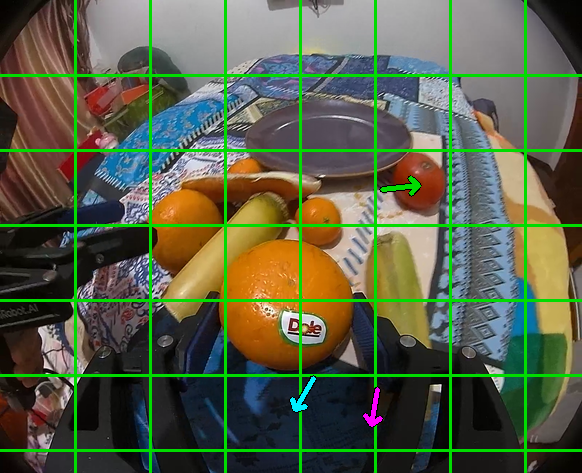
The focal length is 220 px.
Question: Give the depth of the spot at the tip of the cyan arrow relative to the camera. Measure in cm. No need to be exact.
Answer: 10

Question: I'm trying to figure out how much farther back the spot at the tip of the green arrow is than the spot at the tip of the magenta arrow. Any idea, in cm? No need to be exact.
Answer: 7

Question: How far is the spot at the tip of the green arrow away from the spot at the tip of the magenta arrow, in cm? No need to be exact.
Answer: 17

